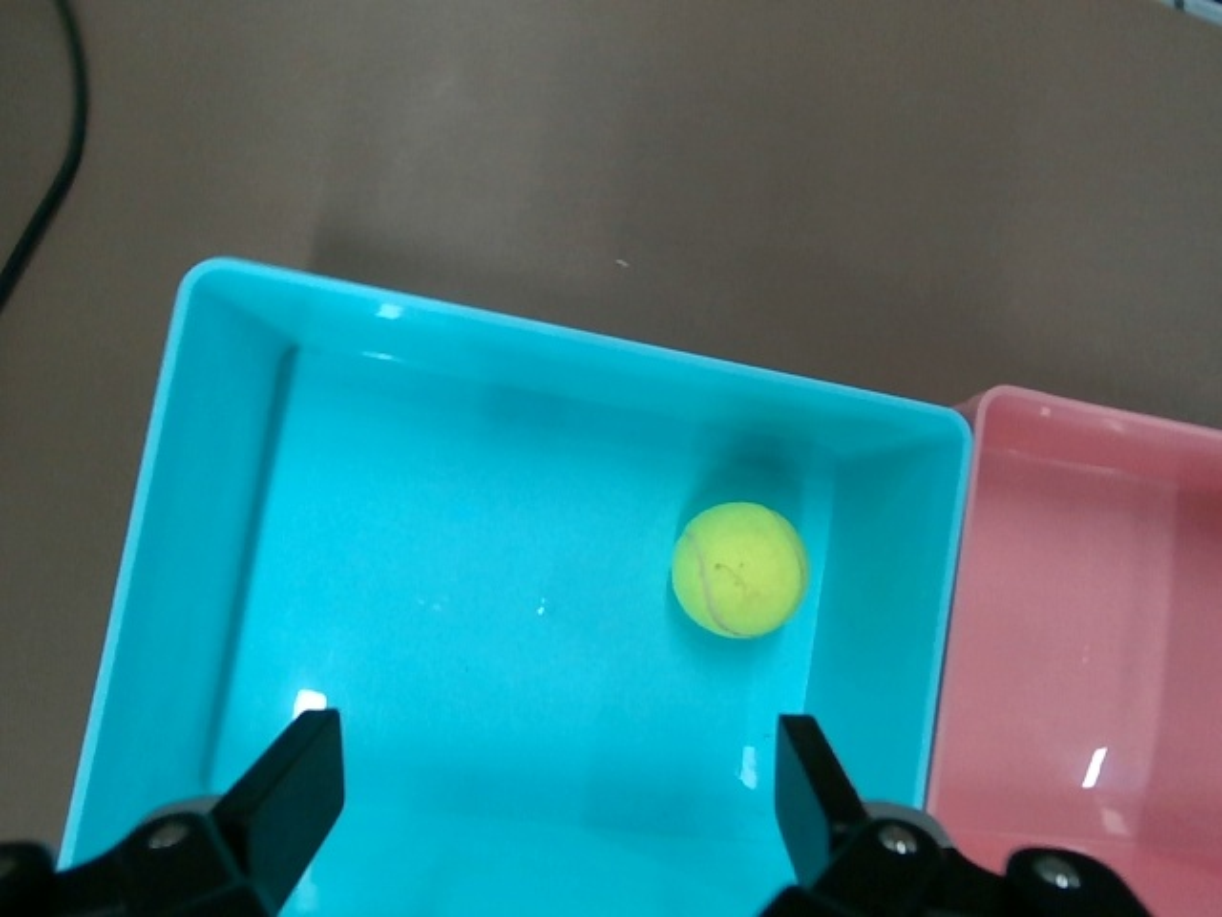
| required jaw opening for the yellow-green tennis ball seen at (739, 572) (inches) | 2.5 |
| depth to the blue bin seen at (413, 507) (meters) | 0.369 |
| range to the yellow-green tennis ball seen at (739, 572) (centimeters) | 33.9 |
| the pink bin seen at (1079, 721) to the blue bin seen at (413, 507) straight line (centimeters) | 40.1 |
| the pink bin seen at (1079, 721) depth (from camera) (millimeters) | 431 |
